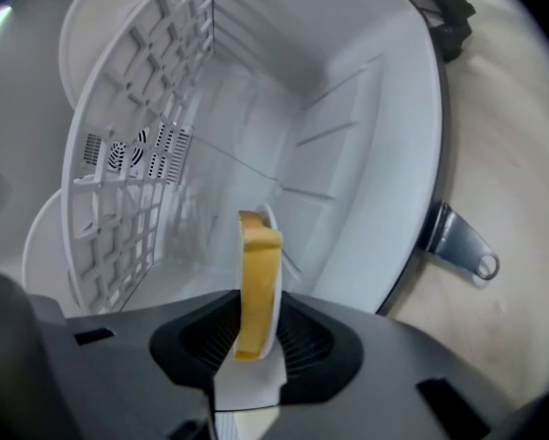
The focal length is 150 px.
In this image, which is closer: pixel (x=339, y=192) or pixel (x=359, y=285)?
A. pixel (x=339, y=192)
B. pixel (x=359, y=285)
B
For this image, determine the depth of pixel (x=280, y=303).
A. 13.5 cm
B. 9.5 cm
B
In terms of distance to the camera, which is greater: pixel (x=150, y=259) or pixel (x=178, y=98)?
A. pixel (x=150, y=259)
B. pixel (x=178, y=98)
A
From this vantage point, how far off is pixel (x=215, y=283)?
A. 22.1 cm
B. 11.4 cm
A
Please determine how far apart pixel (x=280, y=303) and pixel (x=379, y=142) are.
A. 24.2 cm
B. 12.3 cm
B
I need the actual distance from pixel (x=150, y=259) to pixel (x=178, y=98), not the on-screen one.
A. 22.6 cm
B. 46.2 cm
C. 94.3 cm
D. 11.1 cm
A
